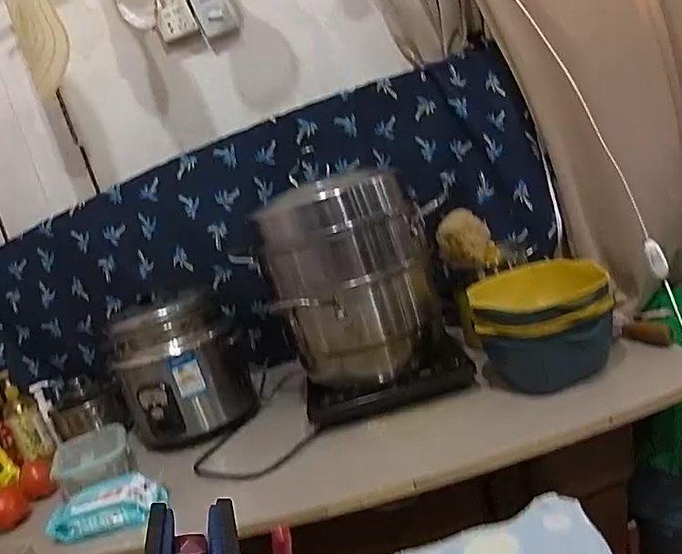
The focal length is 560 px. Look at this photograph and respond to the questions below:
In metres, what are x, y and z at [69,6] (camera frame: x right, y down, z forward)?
(-0.630, -0.727, 1.217)

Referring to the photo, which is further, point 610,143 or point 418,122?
point 418,122

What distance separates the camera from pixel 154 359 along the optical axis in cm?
94.7

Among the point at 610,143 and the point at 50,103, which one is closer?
the point at 610,143

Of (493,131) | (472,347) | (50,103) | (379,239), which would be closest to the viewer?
(379,239)

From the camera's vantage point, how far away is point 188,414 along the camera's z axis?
3.135 feet

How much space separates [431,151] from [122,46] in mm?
767

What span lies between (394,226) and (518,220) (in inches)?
14.90

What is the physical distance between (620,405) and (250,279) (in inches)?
31.68

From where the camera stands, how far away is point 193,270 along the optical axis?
1216mm

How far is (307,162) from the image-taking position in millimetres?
1194

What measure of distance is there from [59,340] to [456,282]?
921 mm

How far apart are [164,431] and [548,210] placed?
34.33 inches

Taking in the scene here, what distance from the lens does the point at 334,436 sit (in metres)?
0.864

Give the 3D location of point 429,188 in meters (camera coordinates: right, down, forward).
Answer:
(0.197, -0.194, 1.225)

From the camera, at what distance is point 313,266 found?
0.869 meters

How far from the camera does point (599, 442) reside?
0.805m

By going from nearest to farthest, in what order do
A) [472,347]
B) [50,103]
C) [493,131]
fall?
[472,347] < [493,131] < [50,103]

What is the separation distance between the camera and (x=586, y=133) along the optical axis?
41.95 inches

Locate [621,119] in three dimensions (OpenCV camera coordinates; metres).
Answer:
(0.594, -0.341, 1.045)

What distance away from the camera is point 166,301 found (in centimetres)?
101.1

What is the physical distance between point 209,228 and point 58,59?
0.488 metres

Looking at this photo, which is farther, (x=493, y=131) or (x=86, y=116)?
(x=86, y=116)
